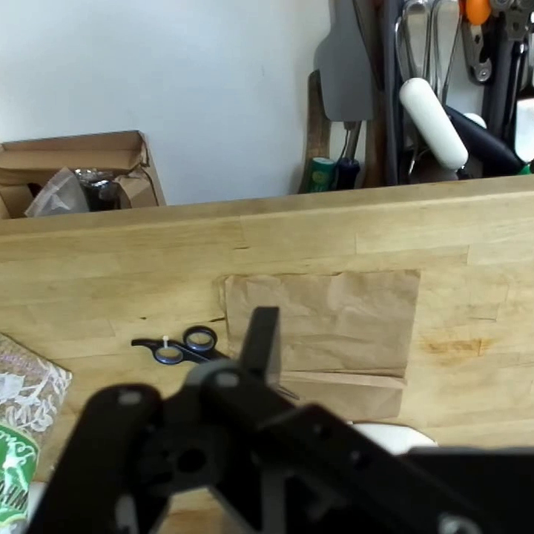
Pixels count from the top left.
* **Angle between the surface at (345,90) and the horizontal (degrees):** 3
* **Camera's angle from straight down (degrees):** 40
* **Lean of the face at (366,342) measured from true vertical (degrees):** 88
